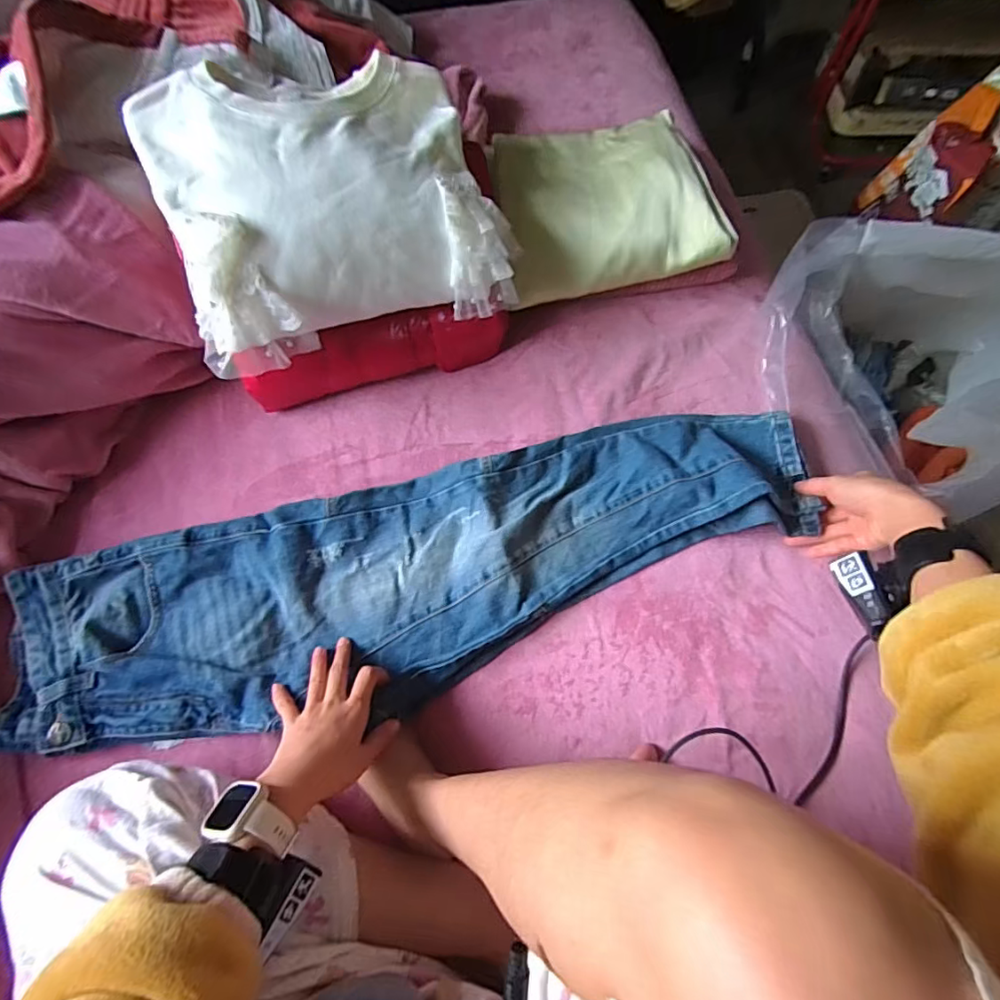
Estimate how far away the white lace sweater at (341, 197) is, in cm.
54.8
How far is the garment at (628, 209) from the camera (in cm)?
65.7
